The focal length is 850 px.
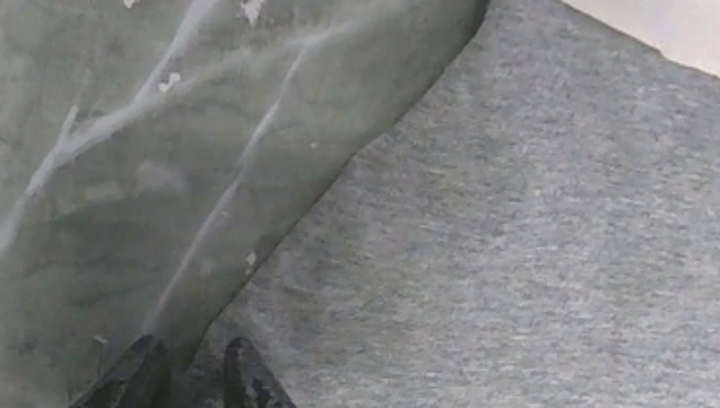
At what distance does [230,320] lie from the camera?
0.498ft

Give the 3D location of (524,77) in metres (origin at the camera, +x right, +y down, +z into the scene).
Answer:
(0.029, -0.023, 0.163)

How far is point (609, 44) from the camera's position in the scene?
0.169 m

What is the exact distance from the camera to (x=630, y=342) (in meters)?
0.198

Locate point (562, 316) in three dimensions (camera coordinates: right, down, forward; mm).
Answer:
(42, 24, 186)

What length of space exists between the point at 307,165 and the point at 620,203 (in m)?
0.071

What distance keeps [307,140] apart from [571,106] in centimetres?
5.4

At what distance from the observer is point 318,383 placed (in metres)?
0.165

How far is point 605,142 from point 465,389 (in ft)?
0.187

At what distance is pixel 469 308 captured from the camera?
174 mm

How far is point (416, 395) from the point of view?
176 mm

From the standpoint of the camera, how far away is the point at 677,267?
0.643 ft

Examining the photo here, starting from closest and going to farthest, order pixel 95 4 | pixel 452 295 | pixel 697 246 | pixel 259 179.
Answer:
1. pixel 95 4
2. pixel 259 179
3. pixel 452 295
4. pixel 697 246

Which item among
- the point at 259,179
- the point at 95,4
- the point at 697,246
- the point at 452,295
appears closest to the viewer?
the point at 95,4

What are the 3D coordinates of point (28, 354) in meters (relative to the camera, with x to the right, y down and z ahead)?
(-0.056, 0.026, 0.137)

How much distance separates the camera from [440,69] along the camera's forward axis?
15.5 cm

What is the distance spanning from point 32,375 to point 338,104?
7.1 cm

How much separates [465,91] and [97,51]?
67 millimetres

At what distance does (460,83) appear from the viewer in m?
0.157

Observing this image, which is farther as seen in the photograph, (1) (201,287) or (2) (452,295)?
(2) (452,295)

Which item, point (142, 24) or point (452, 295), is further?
point (452, 295)

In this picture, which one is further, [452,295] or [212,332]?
[452,295]
